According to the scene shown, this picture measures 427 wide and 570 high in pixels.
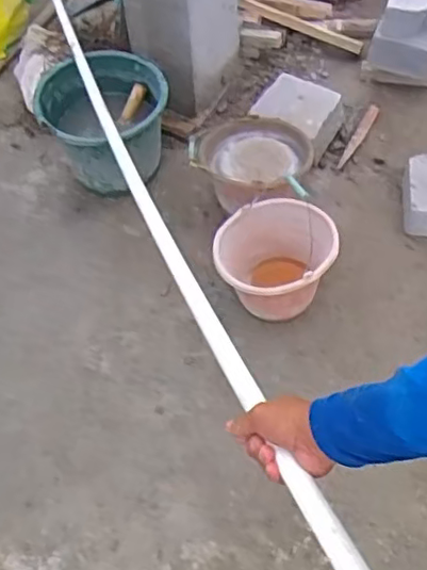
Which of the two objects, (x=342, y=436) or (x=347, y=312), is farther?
(x=347, y=312)

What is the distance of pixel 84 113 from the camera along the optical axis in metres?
1.816

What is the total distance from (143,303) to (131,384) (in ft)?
0.723

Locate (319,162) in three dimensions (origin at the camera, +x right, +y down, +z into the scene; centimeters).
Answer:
(30.8, -35.3, 189.3)

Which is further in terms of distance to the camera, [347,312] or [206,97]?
[206,97]

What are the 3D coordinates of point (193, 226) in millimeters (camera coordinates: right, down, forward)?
(-53, -155, 1763)

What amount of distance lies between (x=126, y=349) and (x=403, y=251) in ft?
2.438

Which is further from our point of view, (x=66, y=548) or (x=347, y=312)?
(x=347, y=312)

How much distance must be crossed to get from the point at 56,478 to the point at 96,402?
0.188 meters

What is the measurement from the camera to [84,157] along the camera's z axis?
1714mm

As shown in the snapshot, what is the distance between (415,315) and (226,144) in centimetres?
65.3

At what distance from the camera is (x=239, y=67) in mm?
2087

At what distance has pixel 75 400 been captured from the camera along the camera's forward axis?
1.516 metres

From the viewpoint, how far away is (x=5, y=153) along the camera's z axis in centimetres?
200.1

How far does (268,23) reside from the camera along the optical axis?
214.8cm

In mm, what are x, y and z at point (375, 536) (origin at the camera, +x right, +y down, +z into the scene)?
(323, 503, 1273)

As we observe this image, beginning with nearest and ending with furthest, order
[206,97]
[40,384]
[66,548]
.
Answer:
[66,548], [40,384], [206,97]

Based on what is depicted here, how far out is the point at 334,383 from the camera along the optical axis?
1.489 m

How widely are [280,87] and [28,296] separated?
0.892m

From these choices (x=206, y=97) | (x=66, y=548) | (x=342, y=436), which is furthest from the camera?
(x=206, y=97)

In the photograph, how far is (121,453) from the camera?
143.1 centimetres

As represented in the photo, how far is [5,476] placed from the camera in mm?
1434

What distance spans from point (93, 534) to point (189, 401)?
1.152ft
